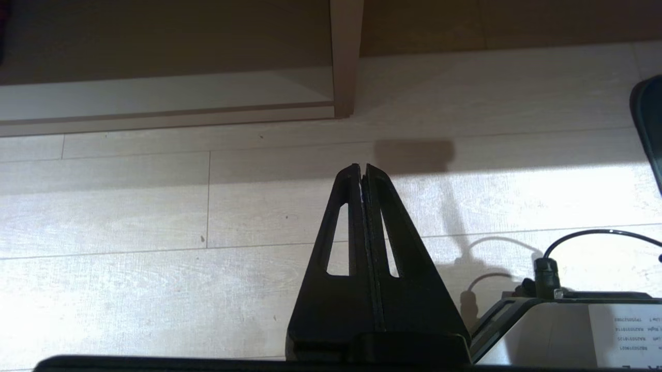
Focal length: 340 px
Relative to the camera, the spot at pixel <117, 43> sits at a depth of 64.9 cm.
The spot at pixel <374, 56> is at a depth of 71.8 cm.
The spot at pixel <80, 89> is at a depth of 63.1 cm.
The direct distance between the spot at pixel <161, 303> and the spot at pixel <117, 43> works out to 50.7 cm.
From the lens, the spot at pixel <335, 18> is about 41.1 cm away.
